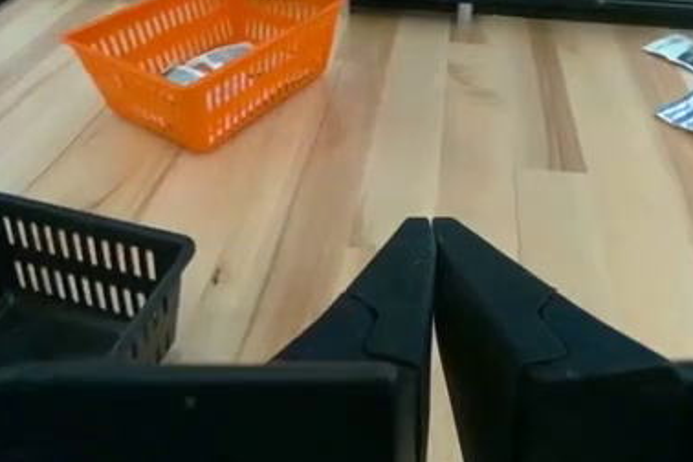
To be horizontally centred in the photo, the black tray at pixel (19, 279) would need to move right.
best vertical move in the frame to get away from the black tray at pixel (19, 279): up
